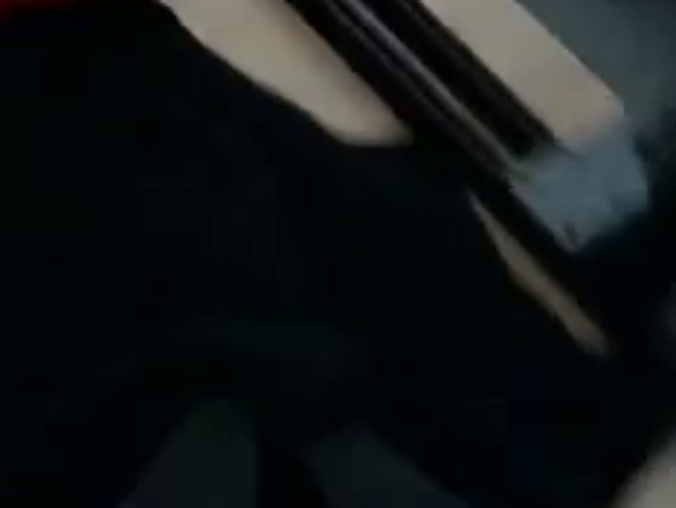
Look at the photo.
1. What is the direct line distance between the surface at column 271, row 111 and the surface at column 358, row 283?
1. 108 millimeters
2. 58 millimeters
1
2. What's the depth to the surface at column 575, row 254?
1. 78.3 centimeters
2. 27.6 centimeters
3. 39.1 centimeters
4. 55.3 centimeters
4
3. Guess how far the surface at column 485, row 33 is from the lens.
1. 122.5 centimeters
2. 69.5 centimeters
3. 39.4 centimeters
2
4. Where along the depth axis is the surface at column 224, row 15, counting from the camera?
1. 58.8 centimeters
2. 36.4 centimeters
1
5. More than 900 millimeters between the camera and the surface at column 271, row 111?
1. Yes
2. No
2
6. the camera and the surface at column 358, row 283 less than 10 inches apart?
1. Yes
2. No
2
